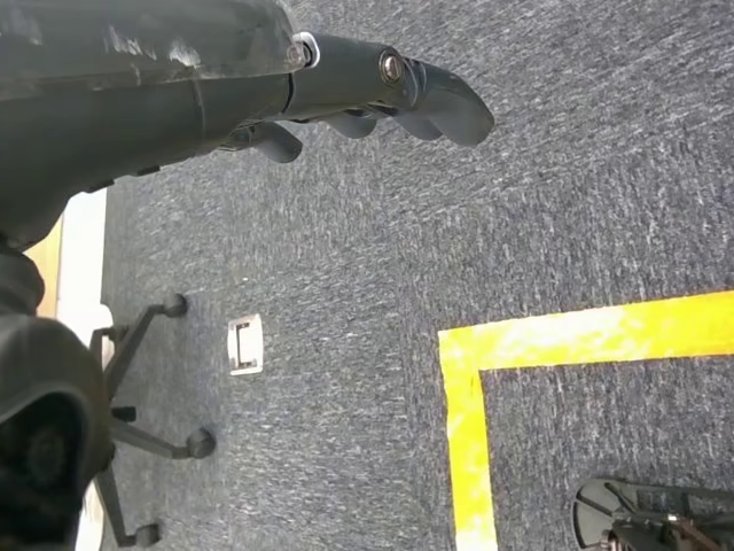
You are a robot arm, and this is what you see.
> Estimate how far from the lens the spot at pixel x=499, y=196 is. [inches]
Somewhere near 28.4 in.
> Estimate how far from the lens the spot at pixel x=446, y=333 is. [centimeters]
Estimated at 74.5 cm.
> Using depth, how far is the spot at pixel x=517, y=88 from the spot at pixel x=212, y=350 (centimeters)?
81.5 cm or so.
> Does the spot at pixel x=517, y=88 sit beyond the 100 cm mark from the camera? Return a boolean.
False
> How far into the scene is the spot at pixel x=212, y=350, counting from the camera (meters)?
Close to 1.111 m.
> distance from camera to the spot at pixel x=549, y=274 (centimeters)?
About 66.4 cm from the camera.
